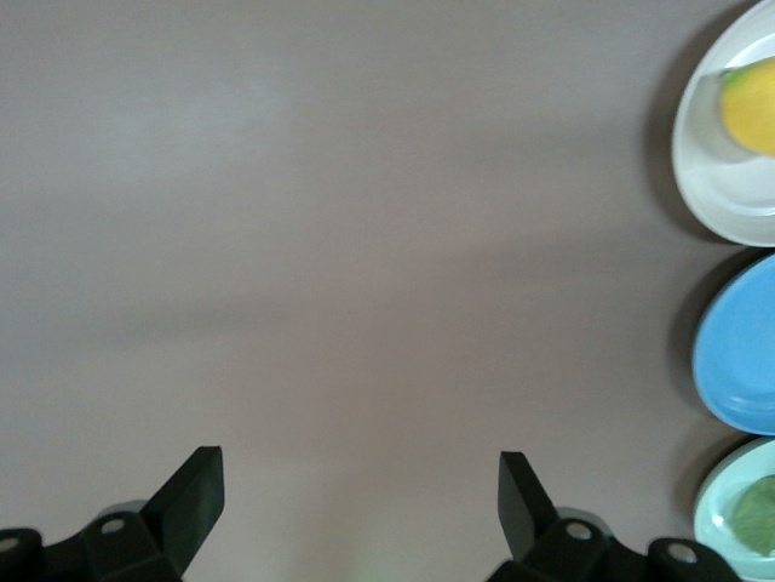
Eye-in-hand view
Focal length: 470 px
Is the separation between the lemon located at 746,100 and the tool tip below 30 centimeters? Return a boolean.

False

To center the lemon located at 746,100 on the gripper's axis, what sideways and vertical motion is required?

Right 26.7 centimeters and up 18.8 centimeters.

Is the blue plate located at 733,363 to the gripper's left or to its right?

Right.

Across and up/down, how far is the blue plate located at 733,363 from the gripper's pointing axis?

Right 33.3 centimeters and down 2.5 centimeters.

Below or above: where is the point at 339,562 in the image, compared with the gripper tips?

Below.

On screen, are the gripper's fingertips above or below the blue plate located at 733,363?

Below.

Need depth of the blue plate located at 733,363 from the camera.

43.9 centimeters.

